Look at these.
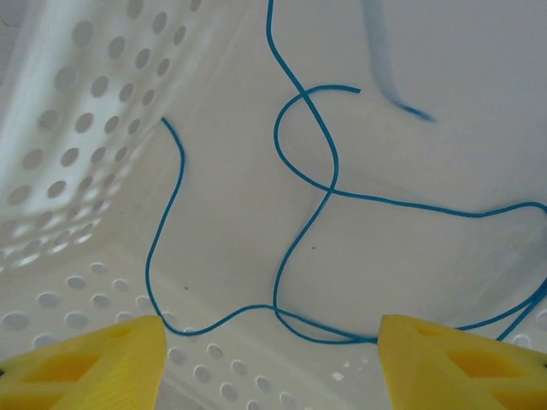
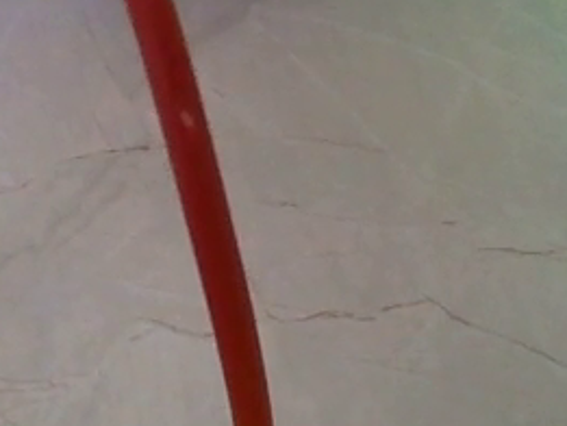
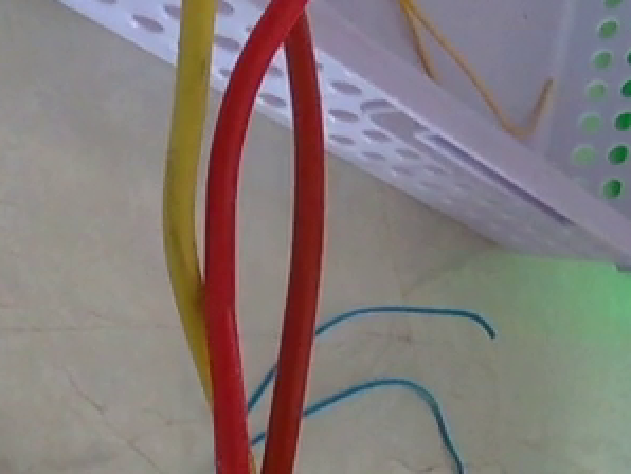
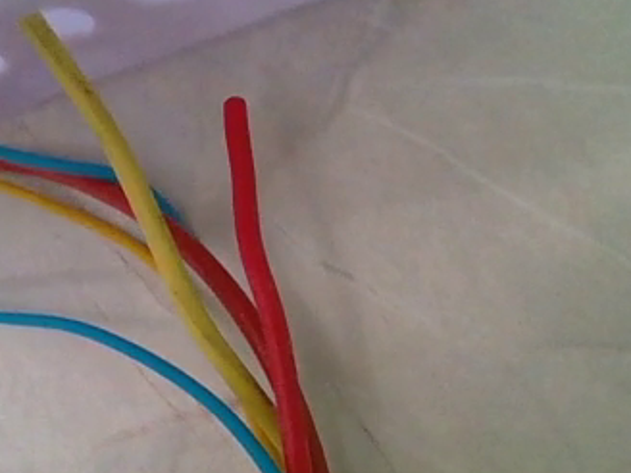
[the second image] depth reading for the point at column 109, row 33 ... 9 in
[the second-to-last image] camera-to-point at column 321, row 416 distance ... 11 in
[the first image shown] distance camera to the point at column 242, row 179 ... 7 in
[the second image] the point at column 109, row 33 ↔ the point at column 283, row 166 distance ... 3 in
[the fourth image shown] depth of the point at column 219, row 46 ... 4 in
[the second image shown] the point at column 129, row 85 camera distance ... 9 in
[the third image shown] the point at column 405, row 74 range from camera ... 7 in
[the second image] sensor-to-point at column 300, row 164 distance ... 8 in
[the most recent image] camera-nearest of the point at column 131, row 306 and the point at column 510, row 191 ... The point at column 510, row 191
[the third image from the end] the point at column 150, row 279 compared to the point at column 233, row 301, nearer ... The point at column 233, row 301
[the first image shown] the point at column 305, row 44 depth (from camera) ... 6 in
